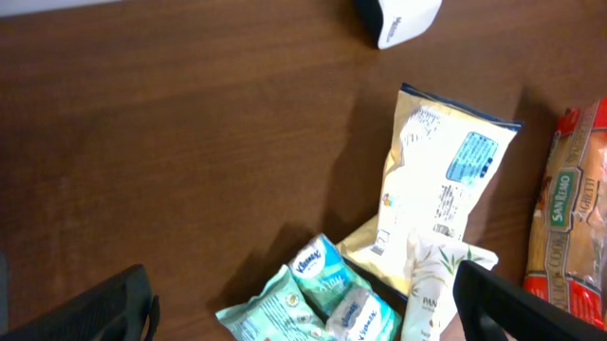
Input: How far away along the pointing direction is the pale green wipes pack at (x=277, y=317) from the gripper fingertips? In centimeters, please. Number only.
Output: 12.6
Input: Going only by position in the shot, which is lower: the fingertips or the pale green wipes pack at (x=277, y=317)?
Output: the pale green wipes pack at (x=277, y=317)
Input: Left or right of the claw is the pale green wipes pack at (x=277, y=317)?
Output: left
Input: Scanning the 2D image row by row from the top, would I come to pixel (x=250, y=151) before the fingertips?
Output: yes
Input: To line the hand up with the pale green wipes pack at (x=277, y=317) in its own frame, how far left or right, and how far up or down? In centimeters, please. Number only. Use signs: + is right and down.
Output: -2.5, 17.7
